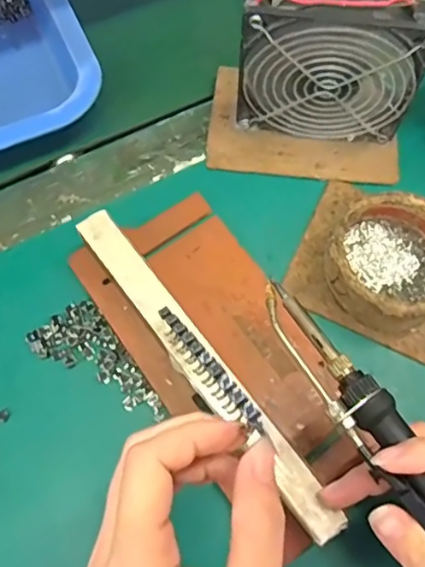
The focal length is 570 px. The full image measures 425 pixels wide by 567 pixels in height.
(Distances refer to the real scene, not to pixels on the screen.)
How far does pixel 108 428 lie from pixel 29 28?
1.104ft

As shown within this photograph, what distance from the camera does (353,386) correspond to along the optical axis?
0.976 feet

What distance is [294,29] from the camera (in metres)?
0.320

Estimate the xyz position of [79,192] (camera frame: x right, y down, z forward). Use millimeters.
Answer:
(-96, -67, 409)

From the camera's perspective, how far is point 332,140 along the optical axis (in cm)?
41.8

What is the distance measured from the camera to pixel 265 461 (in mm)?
229

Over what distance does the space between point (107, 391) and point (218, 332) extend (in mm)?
75

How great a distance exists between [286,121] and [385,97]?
0.073 metres

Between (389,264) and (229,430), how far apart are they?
0.651ft

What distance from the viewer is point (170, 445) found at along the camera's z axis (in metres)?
0.224

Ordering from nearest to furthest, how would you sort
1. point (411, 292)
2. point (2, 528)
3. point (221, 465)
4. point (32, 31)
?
point (221, 465) < point (2, 528) < point (411, 292) < point (32, 31)

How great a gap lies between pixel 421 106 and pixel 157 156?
207mm

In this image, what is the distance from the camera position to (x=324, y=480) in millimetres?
335

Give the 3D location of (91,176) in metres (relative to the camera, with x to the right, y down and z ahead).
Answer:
(-0.088, -0.080, 0.413)

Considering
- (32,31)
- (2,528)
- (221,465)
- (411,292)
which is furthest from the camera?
(32,31)

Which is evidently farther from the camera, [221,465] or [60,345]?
[60,345]

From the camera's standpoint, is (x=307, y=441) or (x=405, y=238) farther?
(x=405, y=238)

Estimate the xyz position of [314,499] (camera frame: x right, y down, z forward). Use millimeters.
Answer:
(52, 106, 305)

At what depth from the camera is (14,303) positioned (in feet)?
1.247

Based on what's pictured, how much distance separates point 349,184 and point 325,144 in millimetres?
37

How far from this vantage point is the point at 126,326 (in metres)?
0.368

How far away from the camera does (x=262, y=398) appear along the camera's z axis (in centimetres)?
35.4

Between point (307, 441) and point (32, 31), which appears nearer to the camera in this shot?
point (307, 441)
